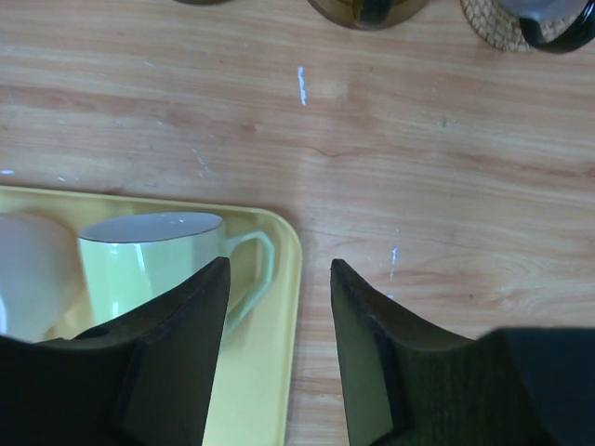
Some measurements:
Input: Estimate the camera's range to the spot at (541,85). Report lengths in millimeters. Reply in plain English.
Output: 262 millimetres or so.
Input: Work out how far the spot at (515,177) is from the spot at (510,292). Report lengths in millimeters. Reply in plain English.
Output: About 90 millimetres, straight-line.
Input: Estimate the distance from the camera to the spot at (249,143). Report lengths in millimeters. Reply in plain English.
Output: It's roughly 260 millimetres from the lens.
